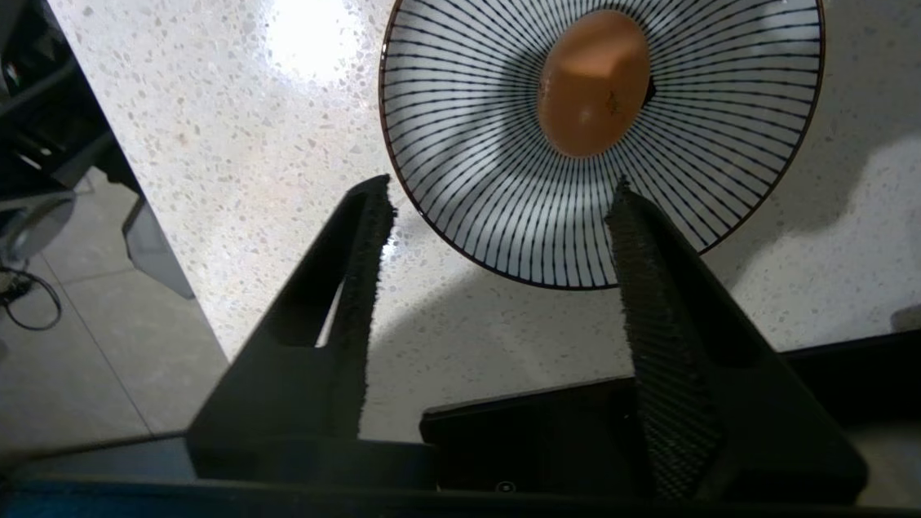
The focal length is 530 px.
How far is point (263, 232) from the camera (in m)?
0.287
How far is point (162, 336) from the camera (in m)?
1.240
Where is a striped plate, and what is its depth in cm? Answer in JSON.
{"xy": [456, 94], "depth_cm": 24.6}
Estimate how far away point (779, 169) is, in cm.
23.7
